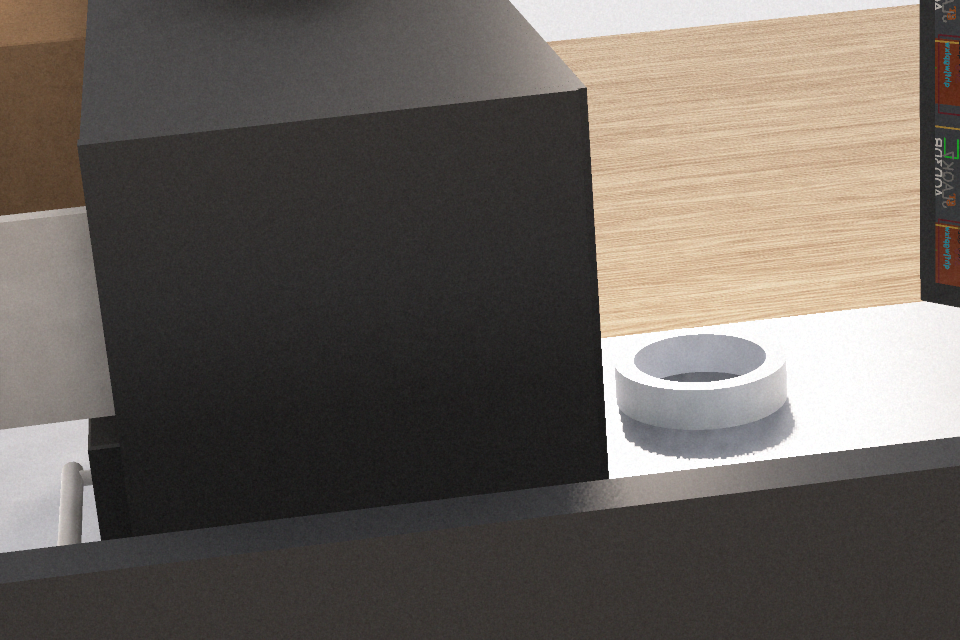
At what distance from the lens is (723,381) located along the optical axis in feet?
3.946

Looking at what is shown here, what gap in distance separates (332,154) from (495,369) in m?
0.095

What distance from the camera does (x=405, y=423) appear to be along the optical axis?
2.424ft

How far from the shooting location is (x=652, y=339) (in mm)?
1272

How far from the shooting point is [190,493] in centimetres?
73.5

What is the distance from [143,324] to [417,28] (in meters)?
0.177

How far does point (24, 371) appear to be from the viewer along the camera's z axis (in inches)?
28.57

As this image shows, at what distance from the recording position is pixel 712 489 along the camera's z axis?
0.621 metres

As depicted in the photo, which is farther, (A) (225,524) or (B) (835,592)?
(A) (225,524)

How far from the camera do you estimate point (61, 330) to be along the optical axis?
723 millimetres

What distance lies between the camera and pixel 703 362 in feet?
4.202

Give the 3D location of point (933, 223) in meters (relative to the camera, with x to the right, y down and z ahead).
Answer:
(0.231, -0.049, 1.101)

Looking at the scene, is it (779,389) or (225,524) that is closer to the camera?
(225,524)

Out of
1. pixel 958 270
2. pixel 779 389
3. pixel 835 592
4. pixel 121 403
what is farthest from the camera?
pixel 779 389

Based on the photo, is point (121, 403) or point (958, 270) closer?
point (121, 403)

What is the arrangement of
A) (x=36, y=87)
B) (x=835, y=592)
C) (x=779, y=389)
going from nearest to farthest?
(x=835, y=592) < (x=36, y=87) < (x=779, y=389)

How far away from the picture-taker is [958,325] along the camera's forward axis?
132.4 centimetres

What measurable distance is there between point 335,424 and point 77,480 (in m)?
0.355

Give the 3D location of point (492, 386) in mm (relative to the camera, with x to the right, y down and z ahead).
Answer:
(4, 23, 739)

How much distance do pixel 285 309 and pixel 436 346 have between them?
53 millimetres

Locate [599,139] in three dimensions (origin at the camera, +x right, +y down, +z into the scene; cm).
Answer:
(26.6, -40.1, 479.6)

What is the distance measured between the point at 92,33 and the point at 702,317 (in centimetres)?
288.6

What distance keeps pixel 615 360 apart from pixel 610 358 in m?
0.070
